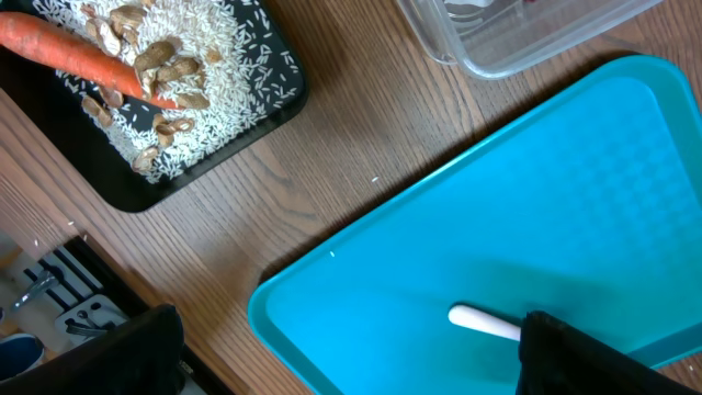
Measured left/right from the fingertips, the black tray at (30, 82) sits 0.249 m left.
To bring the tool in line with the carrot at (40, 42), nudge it left.
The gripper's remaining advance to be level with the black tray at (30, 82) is 0.213 m.
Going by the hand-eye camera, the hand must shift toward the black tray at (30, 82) up.
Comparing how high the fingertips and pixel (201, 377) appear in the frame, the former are higher.
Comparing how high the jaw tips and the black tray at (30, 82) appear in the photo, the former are lower.
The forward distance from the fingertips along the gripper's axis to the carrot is 0.197 m.
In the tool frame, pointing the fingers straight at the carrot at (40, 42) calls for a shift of 0.218 m left and 0.062 m up.
